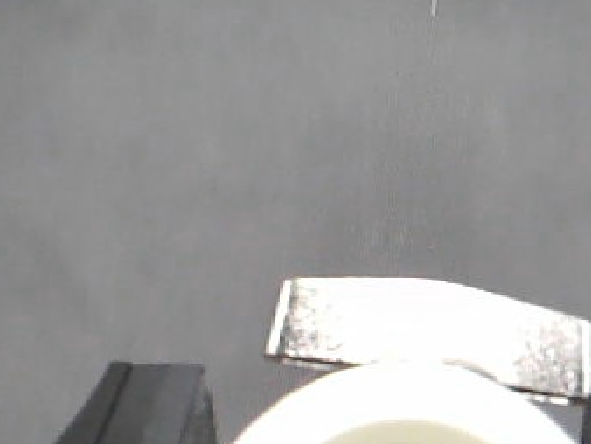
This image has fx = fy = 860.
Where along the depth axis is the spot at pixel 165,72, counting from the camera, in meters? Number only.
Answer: 0.645
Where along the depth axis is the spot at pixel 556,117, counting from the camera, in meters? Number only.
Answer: 0.619
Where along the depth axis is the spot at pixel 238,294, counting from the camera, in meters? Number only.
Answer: 0.540
